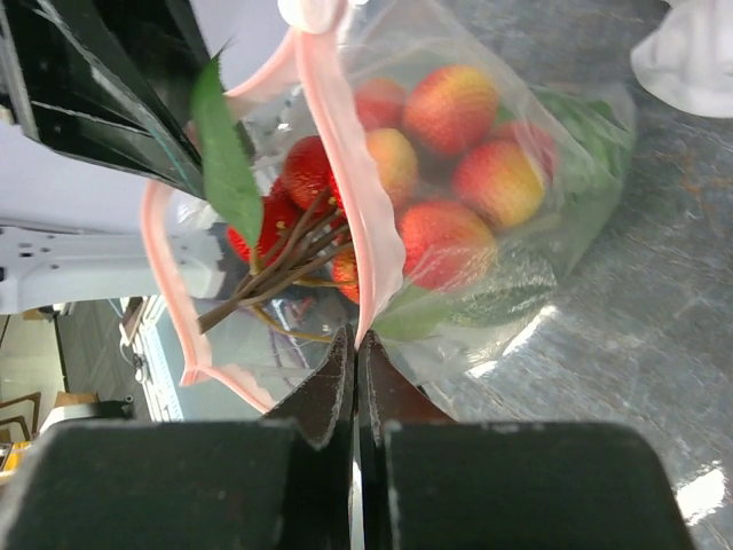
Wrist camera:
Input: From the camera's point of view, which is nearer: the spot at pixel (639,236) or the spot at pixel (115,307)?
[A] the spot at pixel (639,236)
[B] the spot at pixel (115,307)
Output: A
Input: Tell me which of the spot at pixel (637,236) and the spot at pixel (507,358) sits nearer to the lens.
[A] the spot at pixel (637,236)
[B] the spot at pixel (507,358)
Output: A
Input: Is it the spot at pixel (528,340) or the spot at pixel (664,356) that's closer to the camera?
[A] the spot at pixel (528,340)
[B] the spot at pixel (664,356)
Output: B
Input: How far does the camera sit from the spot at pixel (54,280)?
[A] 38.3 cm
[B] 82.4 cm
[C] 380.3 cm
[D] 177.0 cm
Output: A
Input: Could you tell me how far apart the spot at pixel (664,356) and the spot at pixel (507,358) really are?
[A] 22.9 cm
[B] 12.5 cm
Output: B
